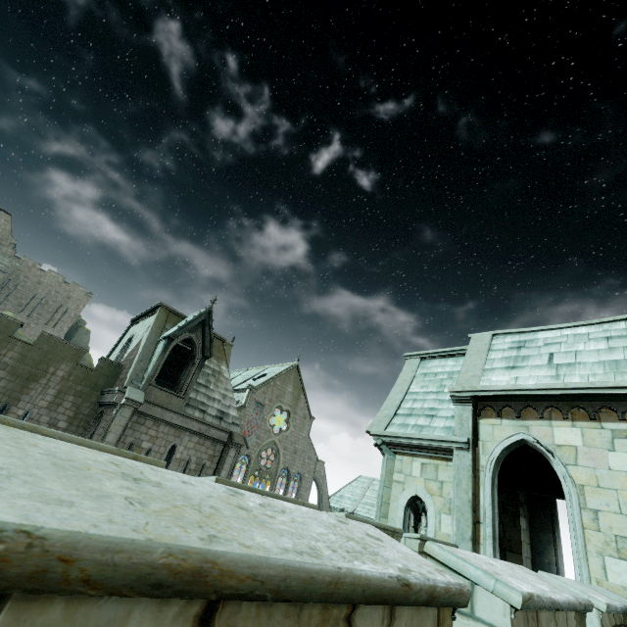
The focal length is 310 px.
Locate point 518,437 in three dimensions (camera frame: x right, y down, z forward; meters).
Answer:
(5.96, 3.60, 9.10)

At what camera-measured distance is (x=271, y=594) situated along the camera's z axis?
2.67ft

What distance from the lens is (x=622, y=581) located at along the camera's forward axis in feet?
21.5

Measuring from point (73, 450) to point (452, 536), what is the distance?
10.6 meters

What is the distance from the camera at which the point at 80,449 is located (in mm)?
1027

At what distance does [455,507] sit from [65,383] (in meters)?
19.7

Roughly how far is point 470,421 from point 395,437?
263cm

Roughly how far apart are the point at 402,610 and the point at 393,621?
66 mm

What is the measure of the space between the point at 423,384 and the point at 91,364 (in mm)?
54974

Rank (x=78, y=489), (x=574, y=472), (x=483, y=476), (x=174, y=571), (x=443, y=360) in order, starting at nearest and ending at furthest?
(x=174, y=571), (x=78, y=489), (x=574, y=472), (x=483, y=476), (x=443, y=360)

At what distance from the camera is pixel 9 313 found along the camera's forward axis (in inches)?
1380

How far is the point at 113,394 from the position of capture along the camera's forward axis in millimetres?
16531

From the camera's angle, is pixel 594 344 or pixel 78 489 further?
pixel 594 344

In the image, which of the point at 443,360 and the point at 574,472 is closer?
the point at 574,472

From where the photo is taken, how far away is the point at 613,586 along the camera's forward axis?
21.7 ft

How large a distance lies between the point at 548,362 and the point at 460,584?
33.7 feet

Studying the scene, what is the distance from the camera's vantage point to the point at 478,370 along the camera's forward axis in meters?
10.6

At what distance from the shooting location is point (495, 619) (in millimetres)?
1961

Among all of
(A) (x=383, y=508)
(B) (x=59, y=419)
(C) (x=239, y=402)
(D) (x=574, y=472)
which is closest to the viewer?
(D) (x=574, y=472)

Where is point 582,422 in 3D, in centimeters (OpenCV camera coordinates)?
(714, 290, 833)

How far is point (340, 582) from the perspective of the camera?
0.96 metres

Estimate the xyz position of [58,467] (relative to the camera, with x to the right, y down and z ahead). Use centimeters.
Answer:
(-66, 40, 82)

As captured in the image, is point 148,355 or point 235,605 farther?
point 148,355
